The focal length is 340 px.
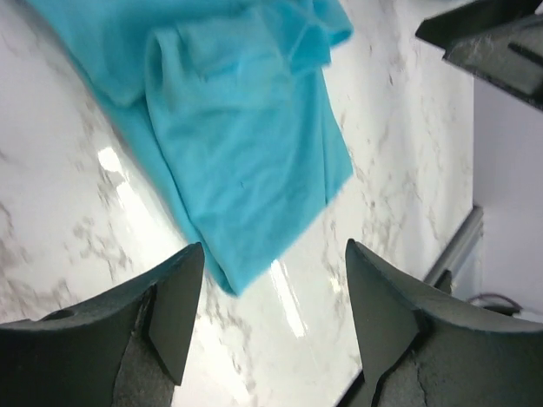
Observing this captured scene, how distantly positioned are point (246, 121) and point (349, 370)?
15.14 inches

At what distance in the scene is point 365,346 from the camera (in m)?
0.115

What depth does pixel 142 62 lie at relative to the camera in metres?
0.184

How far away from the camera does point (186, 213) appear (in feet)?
0.774

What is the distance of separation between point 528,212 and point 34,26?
85.4 cm

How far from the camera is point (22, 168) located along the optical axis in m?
0.173

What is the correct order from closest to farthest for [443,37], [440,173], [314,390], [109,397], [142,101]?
1. [109,397]
2. [142,101]
3. [443,37]
4. [314,390]
5. [440,173]

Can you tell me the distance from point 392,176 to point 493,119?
1.215 ft

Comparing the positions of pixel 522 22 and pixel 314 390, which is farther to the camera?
pixel 314 390

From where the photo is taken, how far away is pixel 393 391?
0.088 m

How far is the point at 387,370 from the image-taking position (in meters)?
0.092

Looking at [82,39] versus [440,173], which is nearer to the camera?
[82,39]

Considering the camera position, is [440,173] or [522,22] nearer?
[522,22]

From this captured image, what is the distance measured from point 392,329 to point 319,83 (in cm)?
24.0

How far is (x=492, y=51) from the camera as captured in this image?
0.210 m

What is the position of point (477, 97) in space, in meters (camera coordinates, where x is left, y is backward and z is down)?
(-0.397, -0.646, -0.204)

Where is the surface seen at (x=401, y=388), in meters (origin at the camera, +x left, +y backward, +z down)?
(-0.032, -0.081, 0.045)

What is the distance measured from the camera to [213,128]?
0.749ft

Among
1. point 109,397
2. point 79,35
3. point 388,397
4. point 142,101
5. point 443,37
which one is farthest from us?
point 443,37

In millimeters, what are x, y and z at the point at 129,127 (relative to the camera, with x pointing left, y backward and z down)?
(80, -193, -43)

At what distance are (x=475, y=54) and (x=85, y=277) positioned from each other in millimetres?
278

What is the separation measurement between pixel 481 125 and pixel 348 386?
0.556 metres

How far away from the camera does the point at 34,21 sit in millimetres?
166
